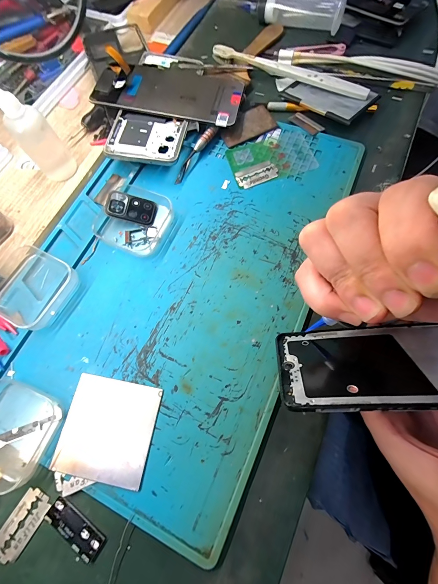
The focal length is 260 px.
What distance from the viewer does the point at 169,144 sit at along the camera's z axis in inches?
10.11

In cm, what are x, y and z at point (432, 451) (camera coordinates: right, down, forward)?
(13.0, 9.7, 15.7)

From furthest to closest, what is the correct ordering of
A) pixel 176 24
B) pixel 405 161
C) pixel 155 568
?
1. pixel 176 24
2. pixel 405 161
3. pixel 155 568

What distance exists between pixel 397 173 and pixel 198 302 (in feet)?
0.77

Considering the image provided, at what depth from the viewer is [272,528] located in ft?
0.56

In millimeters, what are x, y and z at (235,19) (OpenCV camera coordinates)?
(23, -374, 354)

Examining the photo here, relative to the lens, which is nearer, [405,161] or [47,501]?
[47,501]

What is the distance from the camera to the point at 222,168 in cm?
27.0

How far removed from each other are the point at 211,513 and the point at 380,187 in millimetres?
309

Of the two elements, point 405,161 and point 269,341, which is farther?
point 405,161

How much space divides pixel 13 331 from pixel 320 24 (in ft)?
1.60

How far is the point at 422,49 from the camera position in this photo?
0.31 meters

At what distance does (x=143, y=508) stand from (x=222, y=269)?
186mm

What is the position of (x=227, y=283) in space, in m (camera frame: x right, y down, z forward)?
(0.007, -0.007, 0.228)

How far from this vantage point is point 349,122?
0.26m

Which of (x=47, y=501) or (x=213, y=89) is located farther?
(x=213, y=89)

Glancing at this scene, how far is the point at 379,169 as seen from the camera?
0.853ft

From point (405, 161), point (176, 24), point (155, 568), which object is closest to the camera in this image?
point (155, 568)

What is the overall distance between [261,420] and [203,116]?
0.955 feet

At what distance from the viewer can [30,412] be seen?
7.79 inches

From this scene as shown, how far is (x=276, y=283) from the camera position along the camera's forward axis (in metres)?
0.23

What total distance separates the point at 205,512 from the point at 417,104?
0.44 meters

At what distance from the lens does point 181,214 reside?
253 mm
